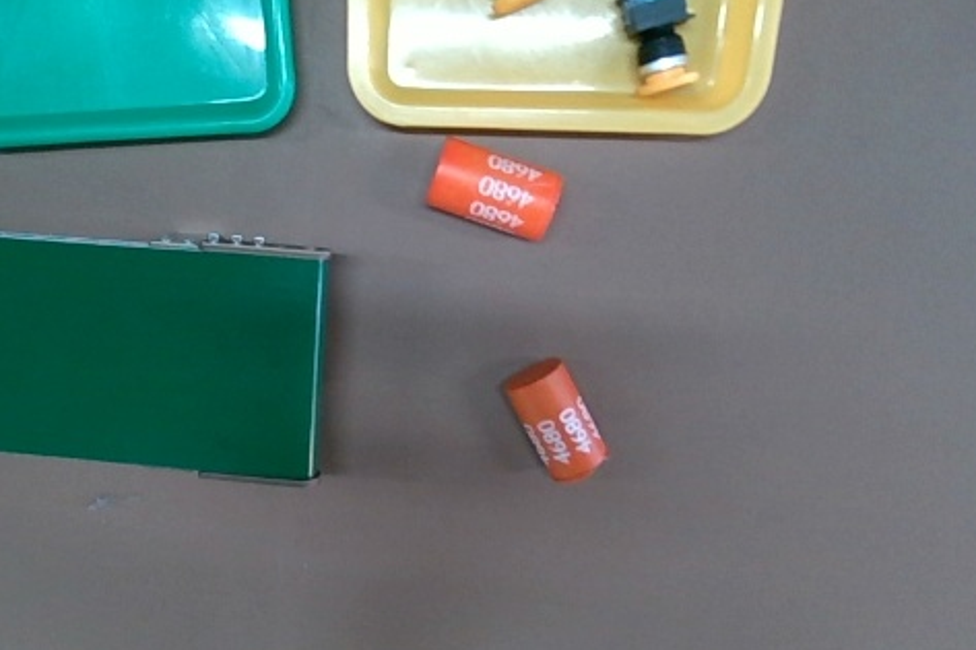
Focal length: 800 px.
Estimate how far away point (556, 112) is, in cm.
51.6
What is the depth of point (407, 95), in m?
0.527
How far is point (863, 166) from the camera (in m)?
0.534
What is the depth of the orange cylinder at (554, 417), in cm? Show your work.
Physical span ≈ 8.6 cm
Opposite edges: (530, 368), (584, 477)
Span in pixels = √((584 - 530)² + (477 - 368)²) = 122 px
Depth = focal length · physical span / span in pixels = 800 · 8.6 / 122 = 56.4 cm
